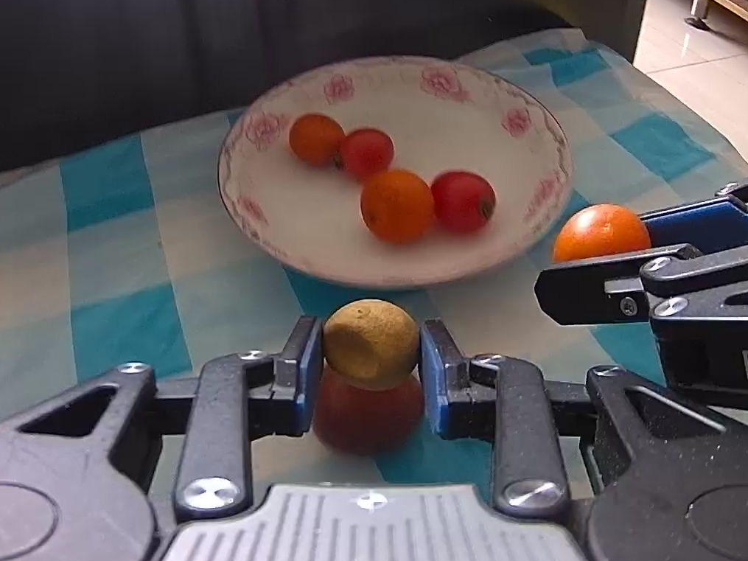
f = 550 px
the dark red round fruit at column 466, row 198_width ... 2.9 centimetres.
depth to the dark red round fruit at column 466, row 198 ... 25.3 centimetres.
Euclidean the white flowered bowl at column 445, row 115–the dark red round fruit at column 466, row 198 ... 9.4 centimetres.
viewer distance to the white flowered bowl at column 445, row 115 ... 33.2 centimetres.
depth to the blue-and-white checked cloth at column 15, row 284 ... 25.2 centimetres.
